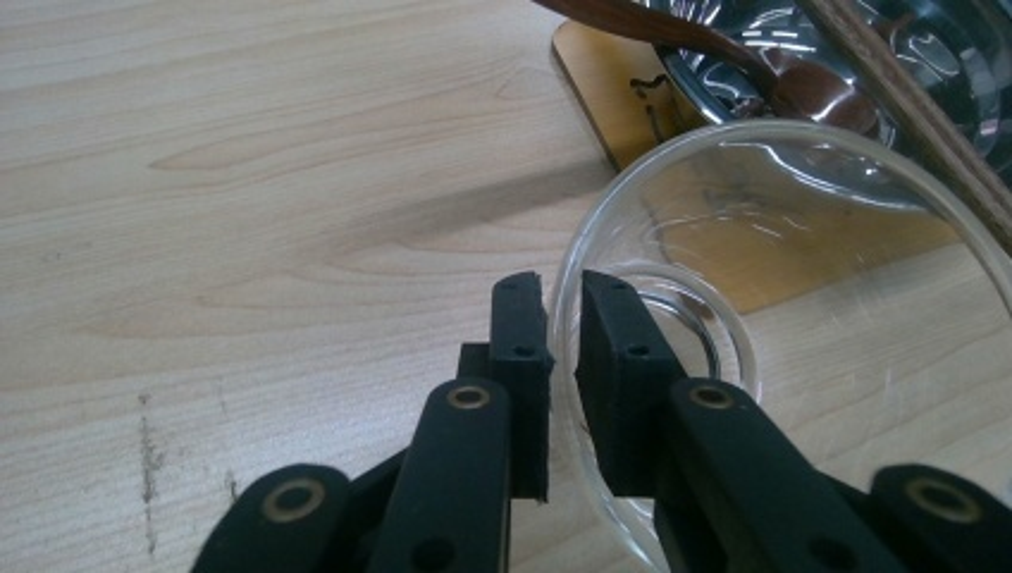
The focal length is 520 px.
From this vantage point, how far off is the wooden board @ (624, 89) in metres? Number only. 0.205
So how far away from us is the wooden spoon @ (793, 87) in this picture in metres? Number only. 0.193
